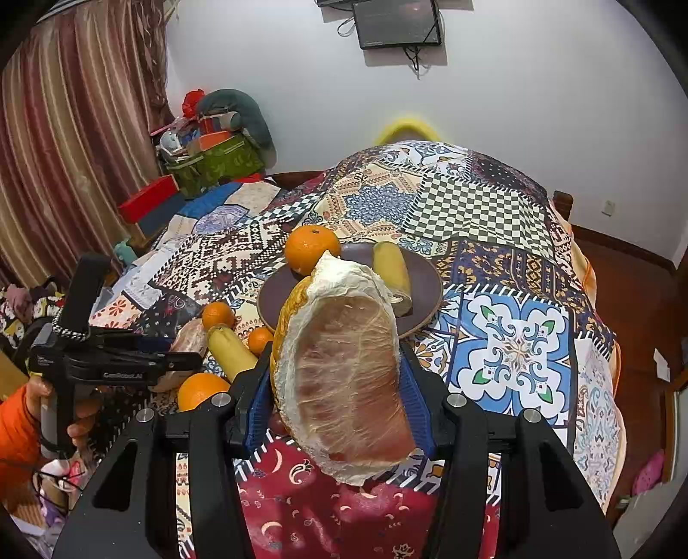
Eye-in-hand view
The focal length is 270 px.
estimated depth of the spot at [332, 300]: 9.7 centimetres.
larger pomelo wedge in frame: Yes.
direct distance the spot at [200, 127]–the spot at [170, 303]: 161.8 centimetres.
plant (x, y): No plant in this image.
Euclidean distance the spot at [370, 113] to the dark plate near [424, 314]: 136.5 centimetres.
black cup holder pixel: No black cup holder visible.
